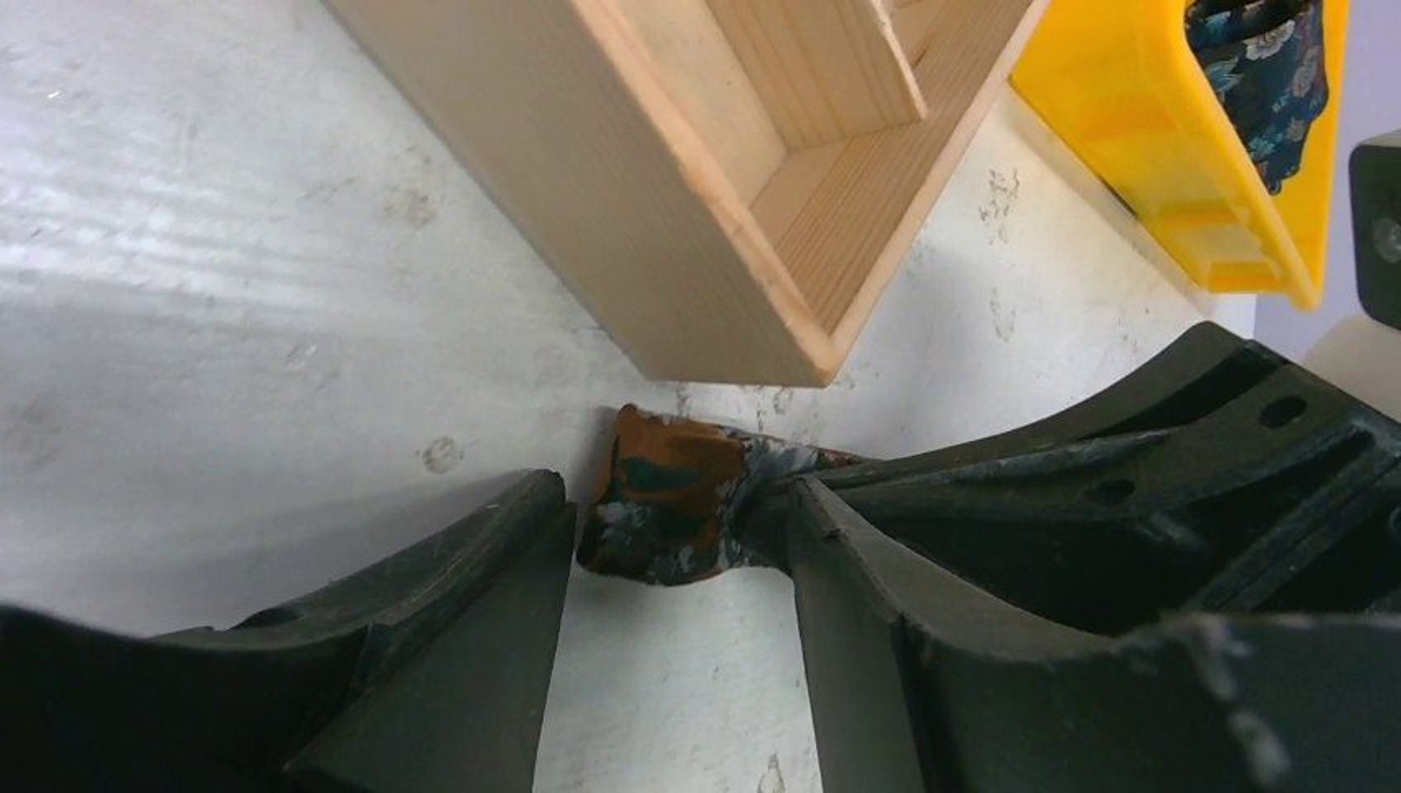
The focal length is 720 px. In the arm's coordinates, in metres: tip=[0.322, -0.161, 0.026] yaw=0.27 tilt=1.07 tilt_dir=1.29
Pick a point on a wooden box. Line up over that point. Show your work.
Wooden box: at (640, 172)
Spot straight below the gripper: (648, 482)
Error right in the image ≈ -0.028 m
Error up in the image ≈ 0.054 m
Image right, in the arm's axes = (cos(yaw), sin(yaw)) = (cos(0.27), sin(0.27)) = (0.964, 0.267)
Image up, in the arm's axes = (-sin(yaw), cos(yaw)) = (-0.267, 0.964)
Move = error right × image right + error up × image up = -0.028 × (0.964, 0.267) + 0.054 × (-0.267, 0.964) = (-0.041, 0.045) m
New position = tip + move = (0.322, -0.161) + (-0.041, 0.045) = (0.281, -0.116) m
Length of the move = √((-0.041)² + 0.045²) = 0.061 m
Lined up already (within 0.02 m)? 0.061 ≥ 0.02, so no
